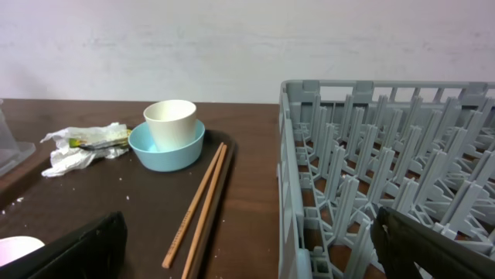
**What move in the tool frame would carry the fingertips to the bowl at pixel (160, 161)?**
Shift 12.5 cm to the left, 11.1 cm down and 24.6 cm forward.

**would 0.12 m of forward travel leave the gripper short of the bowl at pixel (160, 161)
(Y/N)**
Y

